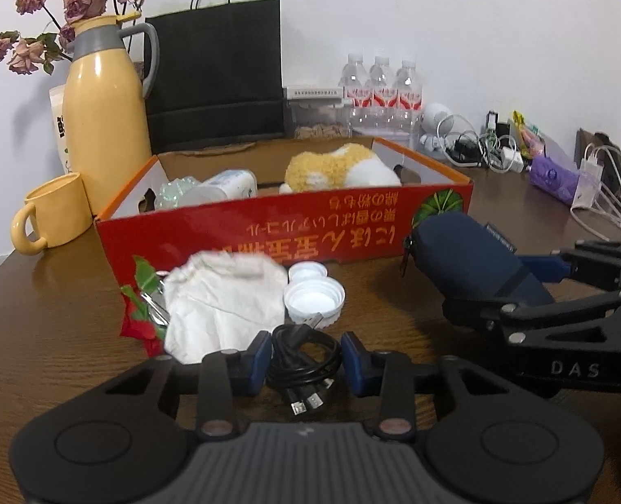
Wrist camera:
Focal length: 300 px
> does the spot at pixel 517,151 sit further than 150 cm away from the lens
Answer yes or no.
No
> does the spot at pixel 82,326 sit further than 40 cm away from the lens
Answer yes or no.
No
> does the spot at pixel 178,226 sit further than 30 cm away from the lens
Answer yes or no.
No
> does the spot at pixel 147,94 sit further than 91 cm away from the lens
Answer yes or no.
No
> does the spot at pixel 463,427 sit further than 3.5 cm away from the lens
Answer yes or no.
Yes
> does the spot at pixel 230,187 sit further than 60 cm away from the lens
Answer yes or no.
No
